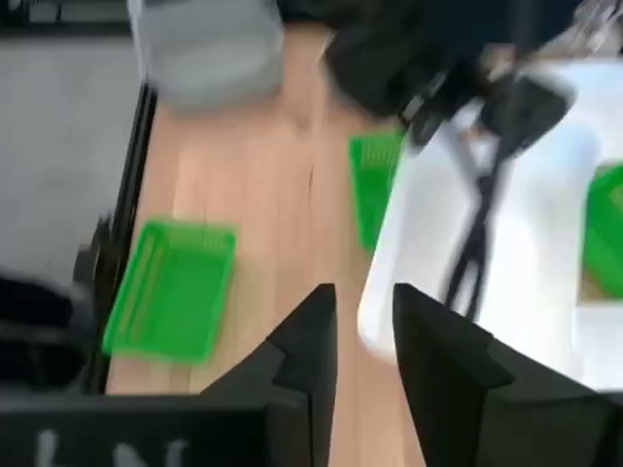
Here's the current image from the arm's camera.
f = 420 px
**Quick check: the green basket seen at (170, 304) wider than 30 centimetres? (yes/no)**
No

